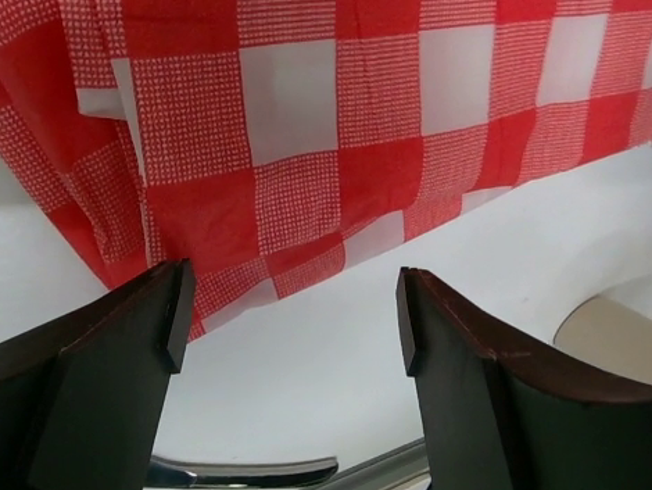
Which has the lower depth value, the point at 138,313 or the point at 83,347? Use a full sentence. Of the point at 138,313 and the point at 83,347, the shallower in depth is the point at 83,347.
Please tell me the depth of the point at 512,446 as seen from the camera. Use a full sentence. The estimated depth of the point at 512,446 from the camera is 71 millimetres.
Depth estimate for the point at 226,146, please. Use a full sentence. The distance between the camera and the point at 226,146 comes out to 142 millimetres.
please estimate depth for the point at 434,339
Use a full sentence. Measured from the camera, the point at 434,339 is 117 millimetres away.
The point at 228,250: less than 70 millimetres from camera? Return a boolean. false
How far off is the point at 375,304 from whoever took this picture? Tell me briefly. The depth at the point at 375,304 is 260 millimetres.
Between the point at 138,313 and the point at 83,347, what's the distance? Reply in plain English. Straight-line distance, the point at 138,313 to the point at 83,347: 26 millimetres.
